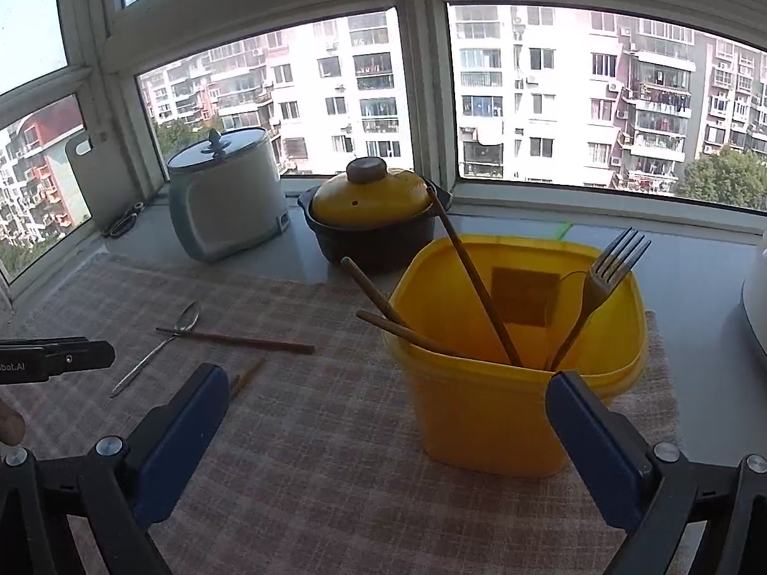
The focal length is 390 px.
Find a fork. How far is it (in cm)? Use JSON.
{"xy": [617, 259], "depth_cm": 20.7}
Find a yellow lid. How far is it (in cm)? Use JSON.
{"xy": [372, 195], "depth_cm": 43.0}
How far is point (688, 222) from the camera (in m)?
0.462
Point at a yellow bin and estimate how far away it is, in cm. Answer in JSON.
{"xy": [479, 414], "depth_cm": 18.5}
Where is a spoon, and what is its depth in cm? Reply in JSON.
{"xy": [192, 312], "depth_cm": 43.8}
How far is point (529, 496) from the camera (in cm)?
22.1
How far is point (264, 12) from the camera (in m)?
0.476
